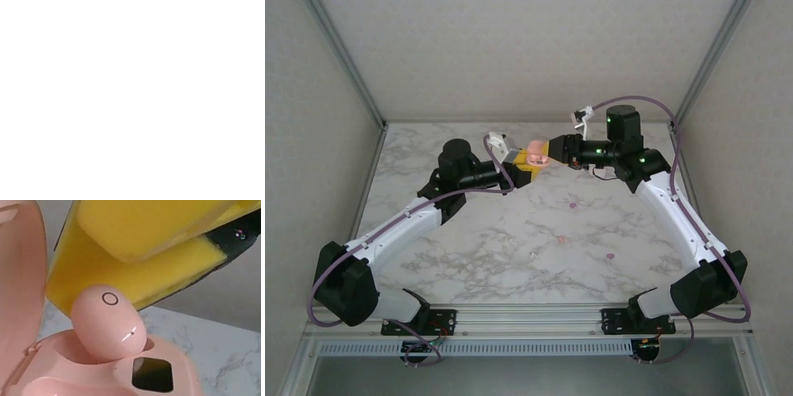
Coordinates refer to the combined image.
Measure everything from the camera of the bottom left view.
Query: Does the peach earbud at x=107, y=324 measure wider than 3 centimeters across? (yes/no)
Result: no
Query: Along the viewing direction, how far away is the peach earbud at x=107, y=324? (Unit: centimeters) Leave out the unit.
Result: 9.2
